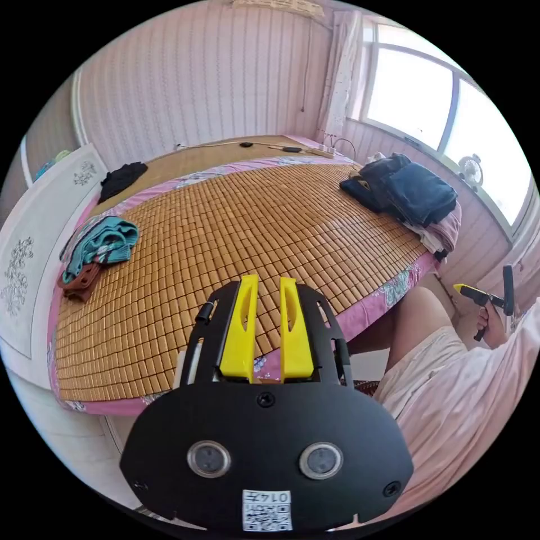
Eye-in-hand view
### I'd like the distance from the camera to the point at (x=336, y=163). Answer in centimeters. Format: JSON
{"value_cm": 89.2}

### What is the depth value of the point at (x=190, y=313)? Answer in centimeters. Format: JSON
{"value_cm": 31.3}

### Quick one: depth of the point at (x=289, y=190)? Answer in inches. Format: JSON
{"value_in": 23.9}

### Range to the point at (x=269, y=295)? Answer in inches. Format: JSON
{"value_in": 13.6}

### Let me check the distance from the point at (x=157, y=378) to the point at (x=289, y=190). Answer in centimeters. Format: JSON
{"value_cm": 74.2}

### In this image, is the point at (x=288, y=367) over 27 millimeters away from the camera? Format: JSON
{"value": true}

